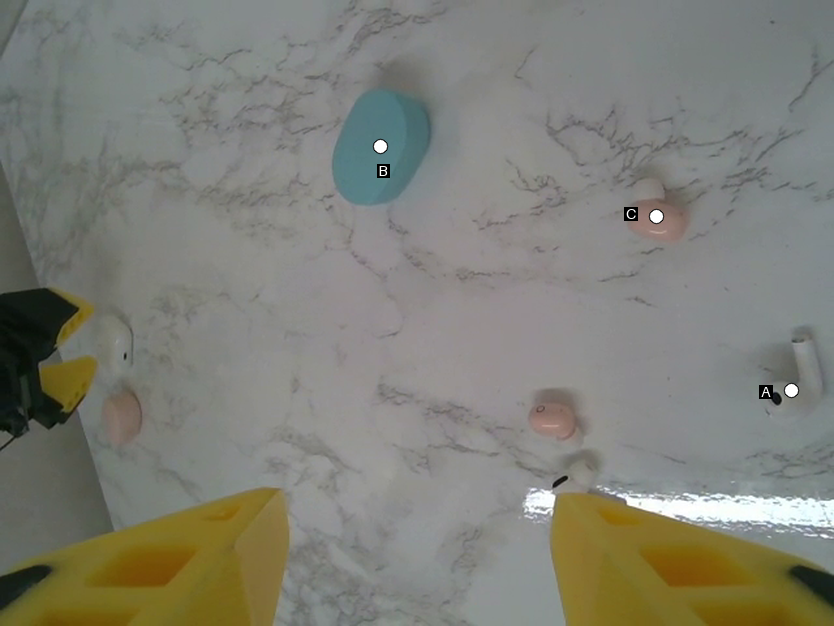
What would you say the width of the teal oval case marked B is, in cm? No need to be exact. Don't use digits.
four centimetres

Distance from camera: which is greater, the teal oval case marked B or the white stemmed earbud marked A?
the teal oval case

